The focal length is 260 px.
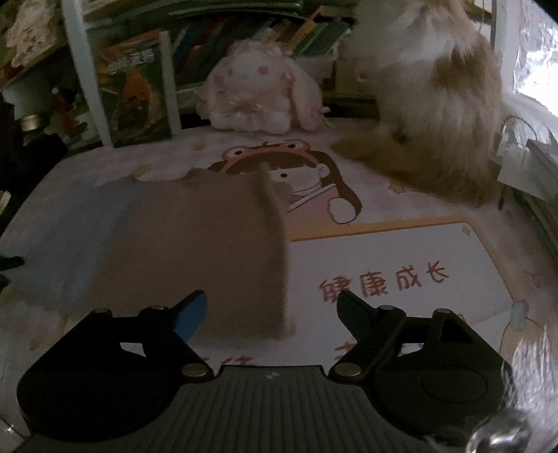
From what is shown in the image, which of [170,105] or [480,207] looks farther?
[170,105]

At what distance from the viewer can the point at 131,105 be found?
1.389 ft

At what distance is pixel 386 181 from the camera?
0.324m

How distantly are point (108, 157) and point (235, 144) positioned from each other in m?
0.281

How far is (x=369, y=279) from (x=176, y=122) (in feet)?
1.482

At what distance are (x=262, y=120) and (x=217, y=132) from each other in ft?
0.319

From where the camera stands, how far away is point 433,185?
11.77 inches

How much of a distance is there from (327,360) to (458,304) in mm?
139

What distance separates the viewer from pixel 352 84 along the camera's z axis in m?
0.468

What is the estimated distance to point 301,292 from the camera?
0.223m

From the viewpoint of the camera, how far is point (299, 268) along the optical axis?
0.789 ft

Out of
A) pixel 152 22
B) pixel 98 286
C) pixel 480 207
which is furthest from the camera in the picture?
pixel 152 22

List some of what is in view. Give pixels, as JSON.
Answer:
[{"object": "brown garment", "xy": [195, 251]}]

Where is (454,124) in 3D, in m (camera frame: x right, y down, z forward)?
(0.237, -0.137, 0.250)

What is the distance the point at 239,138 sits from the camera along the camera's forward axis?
1.423 feet

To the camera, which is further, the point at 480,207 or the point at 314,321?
the point at 480,207

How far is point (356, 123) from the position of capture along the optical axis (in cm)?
45.7

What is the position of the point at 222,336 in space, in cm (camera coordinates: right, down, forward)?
(-3.7, 8.2, 19.0)
